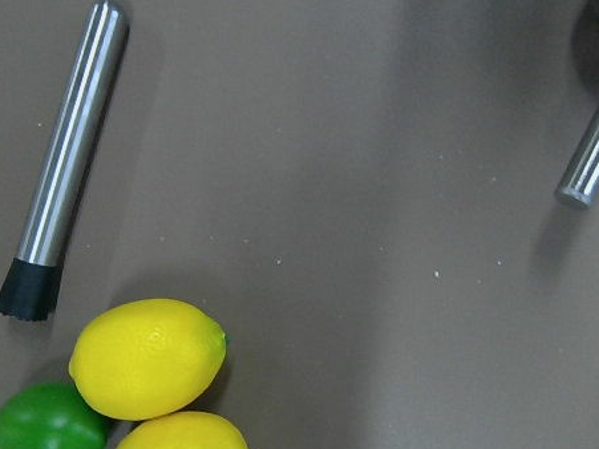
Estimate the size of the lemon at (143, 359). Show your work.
True size ≈ 8.5 cm
Edge pixels: (72, 377), (224, 339)
Apparent size = √((224 - 72)² + (377 - 339)²) = 157 px
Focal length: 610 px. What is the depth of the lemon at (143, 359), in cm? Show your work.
Distance = focal length × true size / apparent size = 610 × 8.5 / 157 = 33.0 cm
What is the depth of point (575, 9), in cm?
36.6
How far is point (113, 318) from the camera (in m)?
0.344
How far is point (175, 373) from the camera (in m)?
0.336
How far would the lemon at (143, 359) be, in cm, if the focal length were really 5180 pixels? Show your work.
Distance = focal length × true size / apparent size = 5180 × 8.5 / 157 = 280.4 cm
